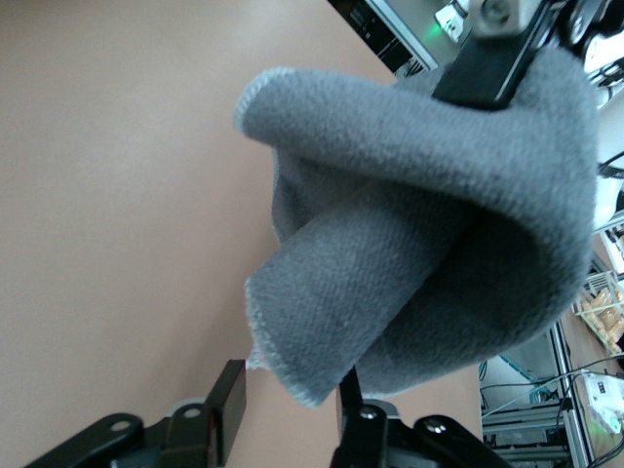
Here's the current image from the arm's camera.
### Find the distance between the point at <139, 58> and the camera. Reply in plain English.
Depth: 63.4 cm.

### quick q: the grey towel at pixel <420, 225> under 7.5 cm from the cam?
No.

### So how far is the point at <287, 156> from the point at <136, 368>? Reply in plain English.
Looks like 38.0 cm.

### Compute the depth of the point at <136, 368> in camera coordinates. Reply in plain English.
I'd say 42.6 cm.

